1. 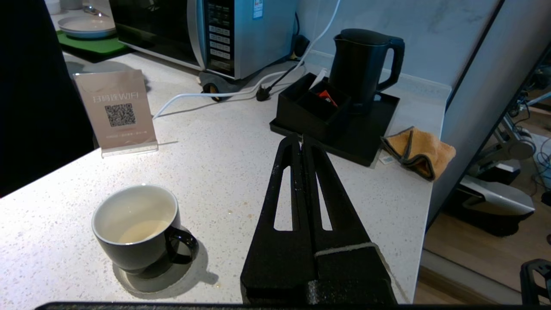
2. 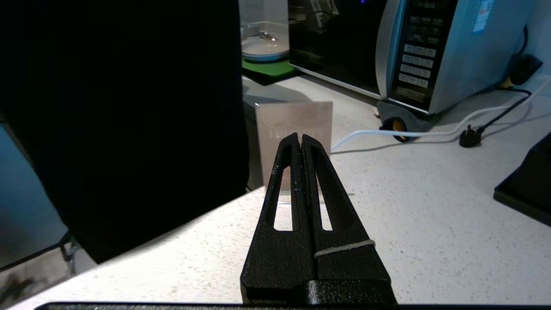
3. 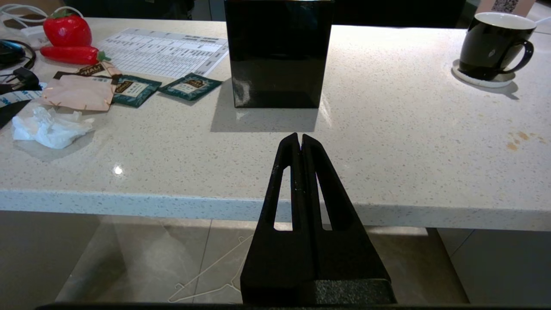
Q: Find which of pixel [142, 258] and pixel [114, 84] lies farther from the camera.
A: Pixel [142, 258]
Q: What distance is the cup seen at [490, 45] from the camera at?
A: 46.3 centimeters
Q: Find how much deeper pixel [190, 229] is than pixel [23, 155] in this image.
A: 85.7 centimeters
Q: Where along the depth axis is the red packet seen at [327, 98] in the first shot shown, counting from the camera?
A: 67.7 centimeters
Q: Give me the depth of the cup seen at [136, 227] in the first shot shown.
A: 33.6 centimeters
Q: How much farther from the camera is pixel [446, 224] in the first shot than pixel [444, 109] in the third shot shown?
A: 112.8 centimeters
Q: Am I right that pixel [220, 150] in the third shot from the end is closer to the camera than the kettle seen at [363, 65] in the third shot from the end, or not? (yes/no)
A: Yes
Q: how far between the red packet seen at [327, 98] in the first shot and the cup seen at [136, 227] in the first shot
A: 50.3 centimeters
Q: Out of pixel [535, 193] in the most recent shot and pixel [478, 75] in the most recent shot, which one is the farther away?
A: Pixel [478, 75] in the most recent shot
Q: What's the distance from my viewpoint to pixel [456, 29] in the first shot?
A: 77.2 centimeters
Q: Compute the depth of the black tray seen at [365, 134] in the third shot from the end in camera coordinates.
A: 66.5 centimeters
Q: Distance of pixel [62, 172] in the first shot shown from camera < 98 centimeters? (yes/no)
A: Yes
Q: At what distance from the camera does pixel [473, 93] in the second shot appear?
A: 64.6 centimeters
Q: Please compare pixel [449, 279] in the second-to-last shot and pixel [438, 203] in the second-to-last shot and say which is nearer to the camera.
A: Pixel [449, 279] in the second-to-last shot
